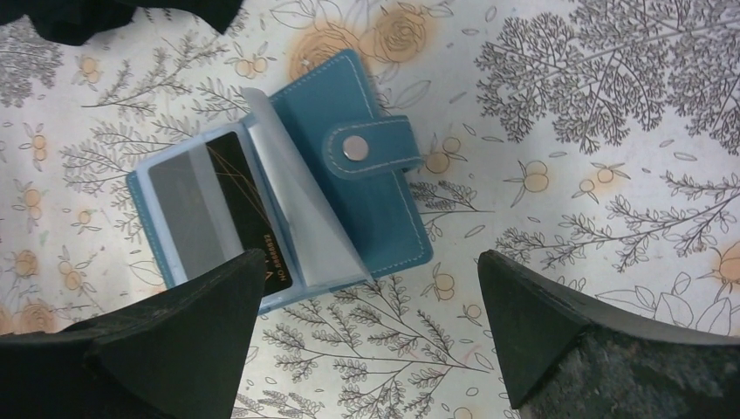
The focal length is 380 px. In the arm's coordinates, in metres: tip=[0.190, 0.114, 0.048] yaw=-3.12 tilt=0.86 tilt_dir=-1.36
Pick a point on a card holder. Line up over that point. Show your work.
Card holder: pixel (299, 168)
Where the gripper would land: (383, 252)
Error right in the image: about -0.031 m
Error up in the image: about 0.037 m
Image right, in the arm's axes = (cos(yaw), sin(yaw)) = (cos(-3.12), sin(-3.12)) = (-1.000, -0.022)
Image up, in the arm's axes = (-sin(yaw), cos(yaw)) = (0.022, -1.000)
Move = error right * image right + error up * image up = -0.031 * (-1.000, -0.022) + 0.037 * (0.022, -1.000) = (0.032, -0.036) m
Target = tip + move = (0.190, 0.114) + (0.032, -0.036) = (0.222, 0.078) m
Length of the move = sqrt(0.032^2 + (-0.036)^2) = 0.048 m
Lined up already (within 0.02 m)? 0.048 >= 0.02, so no
